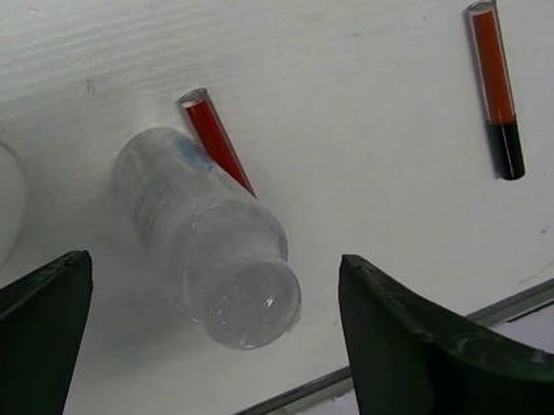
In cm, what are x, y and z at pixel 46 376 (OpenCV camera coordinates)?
(-5.2, 3.8, 11.1)

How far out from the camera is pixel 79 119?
0.671 ft

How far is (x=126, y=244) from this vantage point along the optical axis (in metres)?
0.233

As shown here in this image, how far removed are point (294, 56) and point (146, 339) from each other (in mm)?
157

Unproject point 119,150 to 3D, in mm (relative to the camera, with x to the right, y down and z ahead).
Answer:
(-68, -25, 217)

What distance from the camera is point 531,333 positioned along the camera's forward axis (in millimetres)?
379

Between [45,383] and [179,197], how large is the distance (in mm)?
63

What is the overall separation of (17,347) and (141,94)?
0.454ft

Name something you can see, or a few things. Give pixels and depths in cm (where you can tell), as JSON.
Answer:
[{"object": "red-and-black stick", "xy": [214, 137], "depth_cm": 22.6}, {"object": "tiny clear bottle", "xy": [208, 242]}]

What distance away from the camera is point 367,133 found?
0.266 meters

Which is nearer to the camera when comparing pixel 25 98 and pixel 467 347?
pixel 467 347

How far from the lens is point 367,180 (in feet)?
0.909

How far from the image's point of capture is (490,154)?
1.007 feet

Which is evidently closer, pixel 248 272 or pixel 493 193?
pixel 248 272

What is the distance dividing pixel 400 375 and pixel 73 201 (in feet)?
0.548

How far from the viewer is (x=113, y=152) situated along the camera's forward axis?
0.216 m

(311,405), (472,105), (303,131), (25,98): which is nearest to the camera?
(25,98)

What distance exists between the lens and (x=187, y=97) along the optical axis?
0.721 feet
